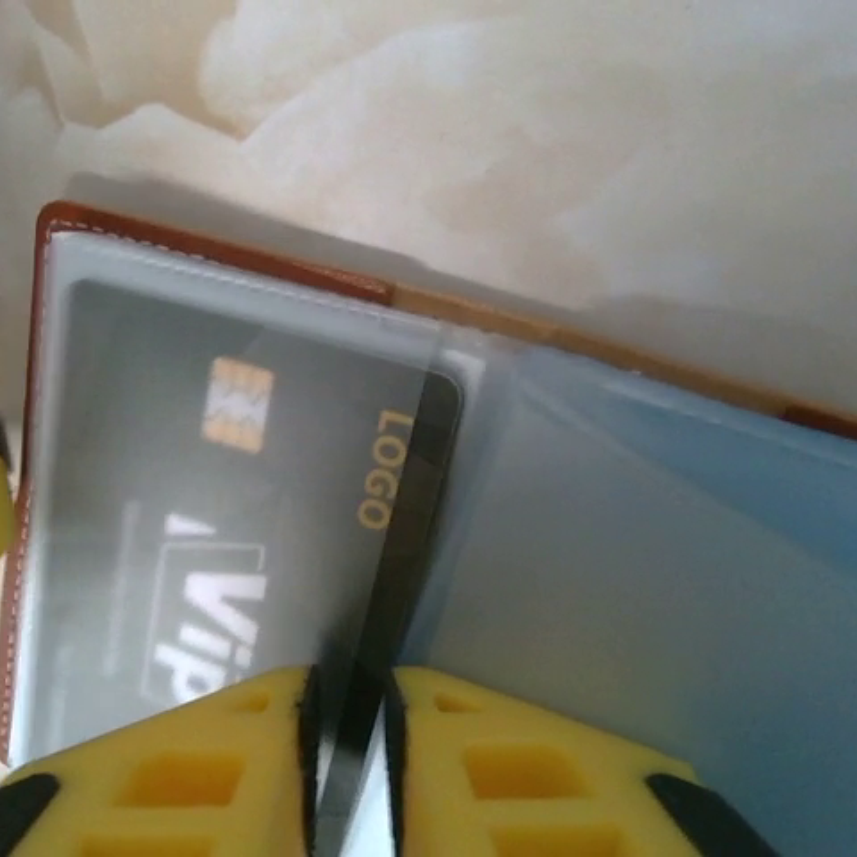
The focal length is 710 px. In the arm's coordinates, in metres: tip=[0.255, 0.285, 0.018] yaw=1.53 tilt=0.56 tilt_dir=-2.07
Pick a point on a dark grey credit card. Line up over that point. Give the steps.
Dark grey credit card: at (243, 520)
Going straight down, the gripper lands at: (362, 693)
Offset right in the image ≈ -0.017 m
Offset up in the image ≈ 0.022 m
Image right, in the arm's axes = (cos(yaw), sin(yaw)) = (cos(1.53), sin(1.53)) = (0.041, 0.999)
Image up, in the arm's axes = (-sin(yaw), cos(yaw)) = (-0.999, 0.041)
Move = offset right · image right + offset up · image up = -0.017 · (0.041, 0.999) + 0.022 · (-0.999, 0.041) = (-0.023, -0.016) m
New position = tip + move = (0.255, 0.285) + (-0.023, -0.016) = (0.232, 0.269) m
Distance to move = √((-0.023)² + (-0.016)²) = 0.028 m
Lined up already (within 0.02 m)? 0.028 ≥ 0.02, so no
